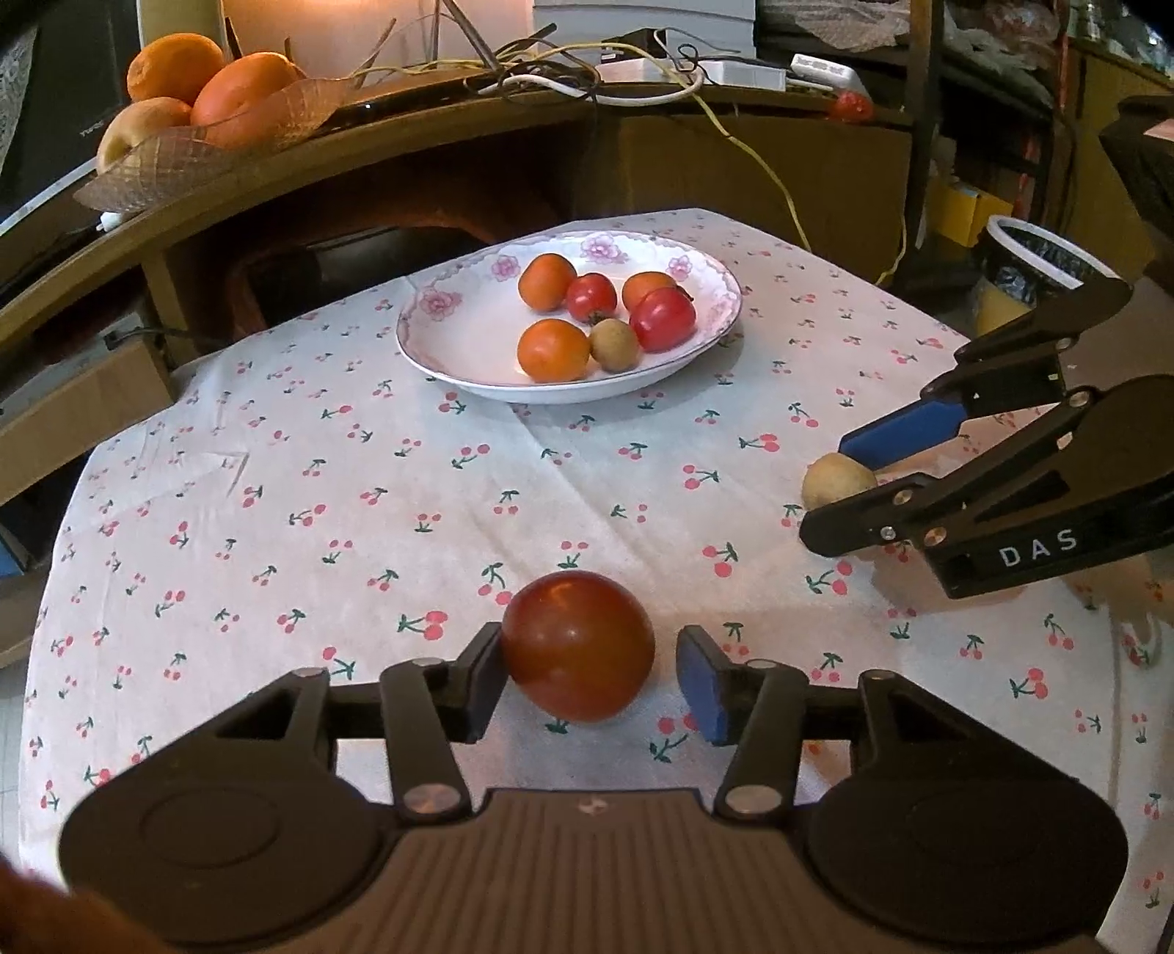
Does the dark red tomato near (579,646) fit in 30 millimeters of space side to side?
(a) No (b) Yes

(a)

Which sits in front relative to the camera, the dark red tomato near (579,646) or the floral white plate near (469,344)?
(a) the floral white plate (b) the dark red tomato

(b)

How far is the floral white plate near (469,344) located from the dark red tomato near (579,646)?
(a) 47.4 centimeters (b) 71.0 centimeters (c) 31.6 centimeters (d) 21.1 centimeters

(d)

